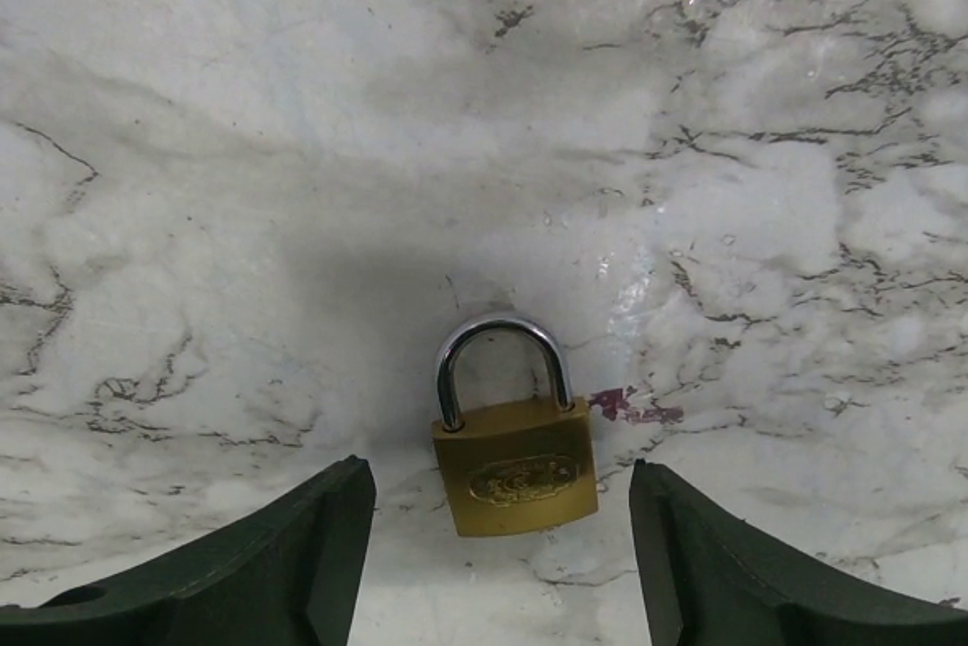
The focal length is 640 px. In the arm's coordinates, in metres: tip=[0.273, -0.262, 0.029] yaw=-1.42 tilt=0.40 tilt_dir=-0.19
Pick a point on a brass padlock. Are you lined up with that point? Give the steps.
Brass padlock: pixel (515, 461)
Where the gripper would land: (499, 470)
Offset right in the image ~ 0.003 m
Offset up in the image ~ 0.003 m
Image right, in the arm's axes = (cos(yaw), sin(yaw)) = (cos(-1.42), sin(-1.42)) = (0.150, -0.989)
Image up, in the arm's axes = (-sin(yaw), cos(yaw)) = (0.989, 0.150)
Move = offset right * image right + offset up * image up = 0.003 * (0.150, -0.989) + 0.003 * (0.989, 0.150) = (0.003, -0.003) m
Target = tip + move = (0.273, -0.262) + (0.003, -0.003) = (0.276, -0.265) m
Distance to move = sqrt(0.003**2 + (-0.003)**2) = 0.004 m
Lined up (within 0.02 m)? 0.004 < 0.02, so yes
